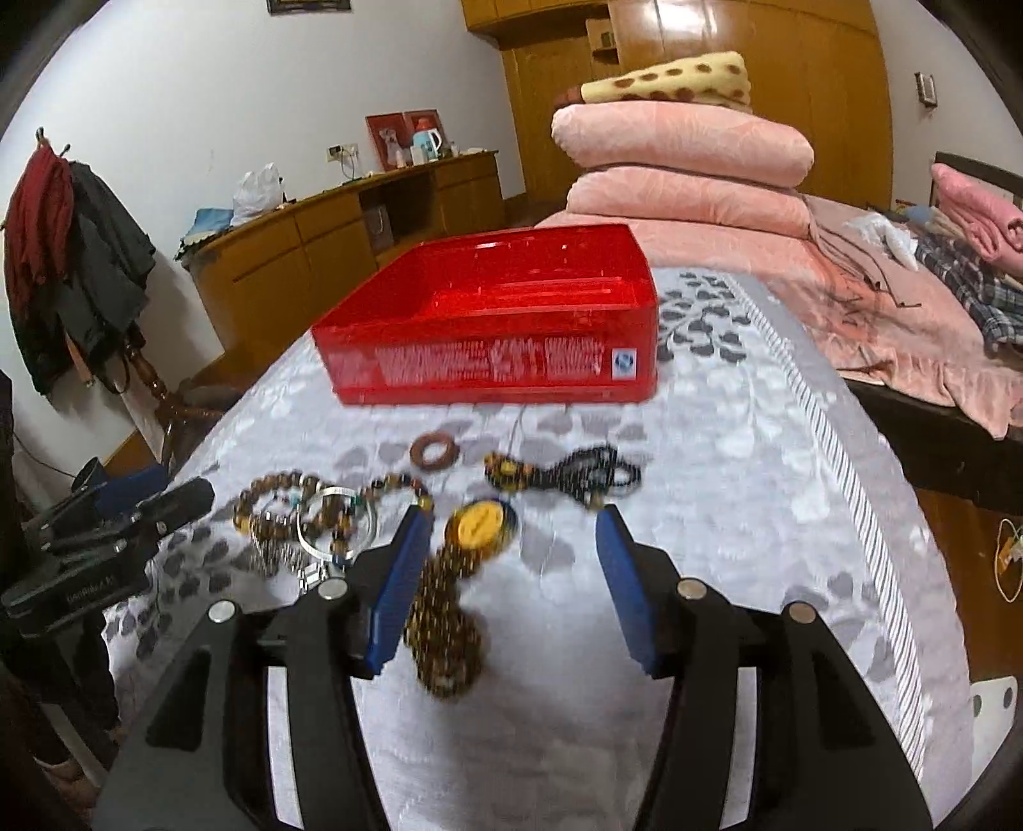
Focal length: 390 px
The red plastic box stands 0.07 metres high.
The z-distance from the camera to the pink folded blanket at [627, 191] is 0.80 metres.
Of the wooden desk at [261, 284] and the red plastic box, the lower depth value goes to the red plastic box.
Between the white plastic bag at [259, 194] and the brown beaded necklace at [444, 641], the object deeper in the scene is the white plastic bag.
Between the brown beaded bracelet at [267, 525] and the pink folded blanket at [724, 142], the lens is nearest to the brown beaded bracelet.
